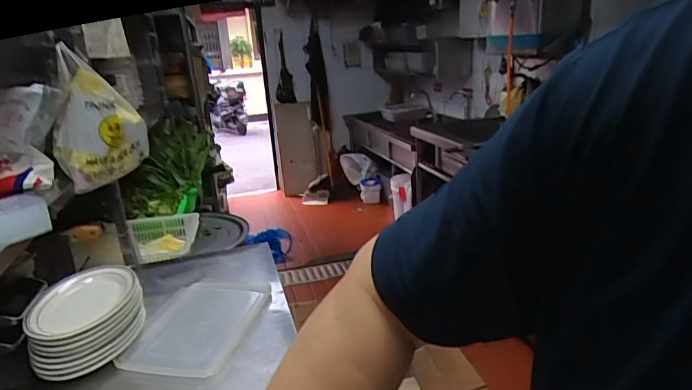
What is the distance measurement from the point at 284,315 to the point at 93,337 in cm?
36.1

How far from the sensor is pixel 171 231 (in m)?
1.694

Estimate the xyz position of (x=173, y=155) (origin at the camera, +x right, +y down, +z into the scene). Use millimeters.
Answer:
(-787, -180, 2080)

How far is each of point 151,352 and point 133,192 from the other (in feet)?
3.723

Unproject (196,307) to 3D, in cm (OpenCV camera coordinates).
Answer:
(-33.0, 24.8, 100.9)

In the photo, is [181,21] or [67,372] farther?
[181,21]

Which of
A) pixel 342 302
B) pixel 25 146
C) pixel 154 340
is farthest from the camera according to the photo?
pixel 25 146

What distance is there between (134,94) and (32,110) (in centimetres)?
132.0

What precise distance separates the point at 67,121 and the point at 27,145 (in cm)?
9.9

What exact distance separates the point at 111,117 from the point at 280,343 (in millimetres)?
672

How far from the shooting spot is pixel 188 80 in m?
2.495

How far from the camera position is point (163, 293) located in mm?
1082

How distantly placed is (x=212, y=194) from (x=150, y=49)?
83.8cm

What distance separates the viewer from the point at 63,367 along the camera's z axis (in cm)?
82.2

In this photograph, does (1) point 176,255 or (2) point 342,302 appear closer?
(2) point 342,302

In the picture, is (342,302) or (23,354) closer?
(342,302)

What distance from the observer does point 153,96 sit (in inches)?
91.32

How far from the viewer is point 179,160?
2098 millimetres

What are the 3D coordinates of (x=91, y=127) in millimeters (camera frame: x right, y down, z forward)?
(-604, -159, 1083)

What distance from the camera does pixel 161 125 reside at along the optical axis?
7.072 feet

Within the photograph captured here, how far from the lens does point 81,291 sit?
0.895m

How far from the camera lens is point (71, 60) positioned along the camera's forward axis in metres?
1.081

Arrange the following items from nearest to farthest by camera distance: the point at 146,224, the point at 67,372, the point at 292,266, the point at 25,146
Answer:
the point at 67,372 < the point at 25,146 < the point at 146,224 < the point at 292,266
